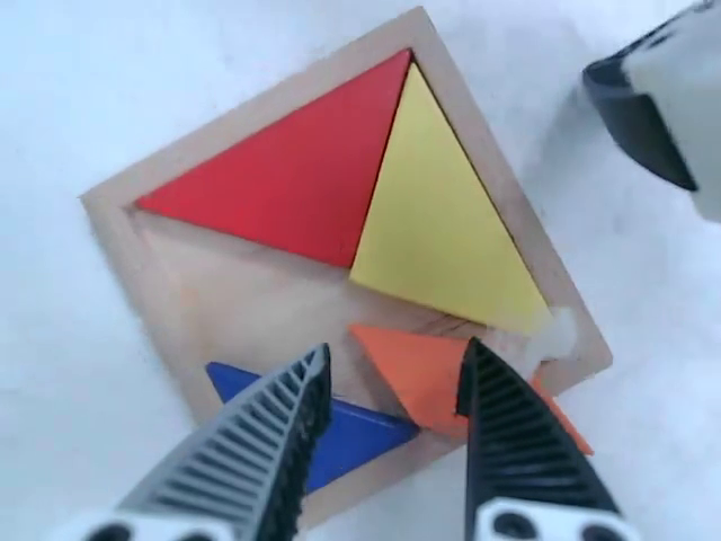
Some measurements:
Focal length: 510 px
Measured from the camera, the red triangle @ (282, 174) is 6.3 inches away.
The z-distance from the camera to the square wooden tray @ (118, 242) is 6.5 inches.
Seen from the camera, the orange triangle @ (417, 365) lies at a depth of 6.3 inches.
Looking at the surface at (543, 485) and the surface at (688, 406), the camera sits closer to the surface at (543, 485).
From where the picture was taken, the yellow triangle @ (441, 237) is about 6.2 inches away.
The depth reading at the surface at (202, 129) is 6.6 inches.
